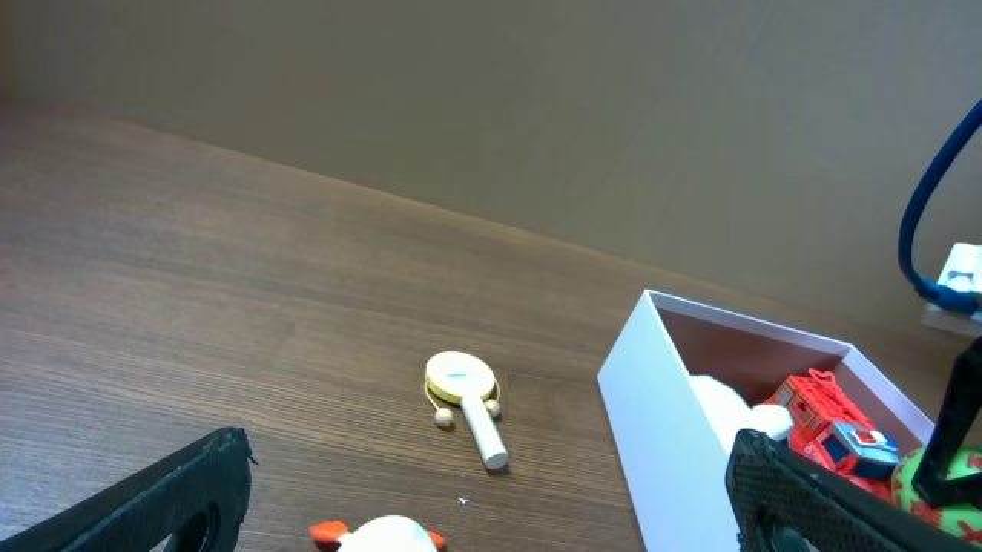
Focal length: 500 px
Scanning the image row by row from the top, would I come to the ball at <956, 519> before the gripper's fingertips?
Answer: No
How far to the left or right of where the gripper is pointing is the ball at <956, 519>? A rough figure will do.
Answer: Right by 0.24 metres
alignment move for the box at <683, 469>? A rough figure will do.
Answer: Right by 0.10 metres, down by 0.14 metres
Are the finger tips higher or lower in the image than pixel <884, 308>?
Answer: Lower
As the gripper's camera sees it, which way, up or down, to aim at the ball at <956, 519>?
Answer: Down
